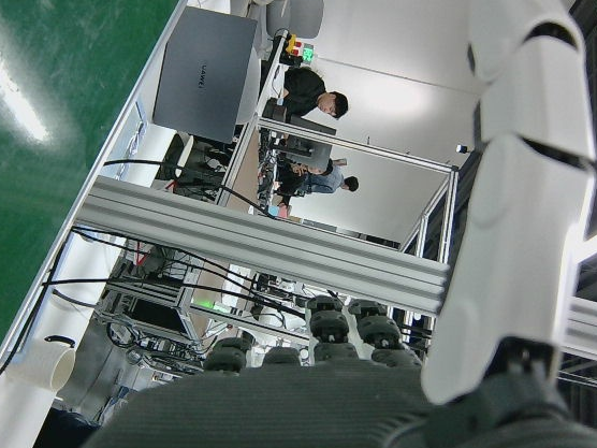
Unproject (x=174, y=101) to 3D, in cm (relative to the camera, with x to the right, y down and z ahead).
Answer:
(-32.3, -31.9, 128.9)

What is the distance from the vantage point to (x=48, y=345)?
94.1 cm

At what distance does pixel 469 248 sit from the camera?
0.094 m

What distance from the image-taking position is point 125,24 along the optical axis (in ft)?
1.452

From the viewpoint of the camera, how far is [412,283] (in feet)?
1.911

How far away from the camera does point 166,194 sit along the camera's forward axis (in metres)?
0.606

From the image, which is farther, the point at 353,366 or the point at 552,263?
the point at 353,366

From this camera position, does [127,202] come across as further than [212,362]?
Yes

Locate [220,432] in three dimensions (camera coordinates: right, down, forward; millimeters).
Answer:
(-14, 38, 89)

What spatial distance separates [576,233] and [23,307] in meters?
0.418

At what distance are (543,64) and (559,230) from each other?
47 millimetres

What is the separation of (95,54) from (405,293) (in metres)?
0.404

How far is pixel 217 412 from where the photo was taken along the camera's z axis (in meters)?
0.094

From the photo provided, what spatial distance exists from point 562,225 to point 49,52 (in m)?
0.357

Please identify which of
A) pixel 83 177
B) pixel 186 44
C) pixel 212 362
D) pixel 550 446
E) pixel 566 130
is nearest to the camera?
pixel 550 446

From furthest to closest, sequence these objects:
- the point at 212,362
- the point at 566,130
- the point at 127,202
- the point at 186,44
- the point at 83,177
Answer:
1. the point at 186,44
2. the point at 127,202
3. the point at 83,177
4. the point at 212,362
5. the point at 566,130

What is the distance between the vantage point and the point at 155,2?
0.494 metres

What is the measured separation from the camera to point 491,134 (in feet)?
0.369

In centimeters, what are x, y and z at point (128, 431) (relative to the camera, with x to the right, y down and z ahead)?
(-3.2, 3.9, 9.1)

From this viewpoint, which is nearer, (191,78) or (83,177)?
(83,177)

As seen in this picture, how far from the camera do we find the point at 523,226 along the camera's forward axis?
3.42 inches

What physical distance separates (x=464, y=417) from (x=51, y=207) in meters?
0.398

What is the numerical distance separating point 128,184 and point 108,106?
16.7 centimetres
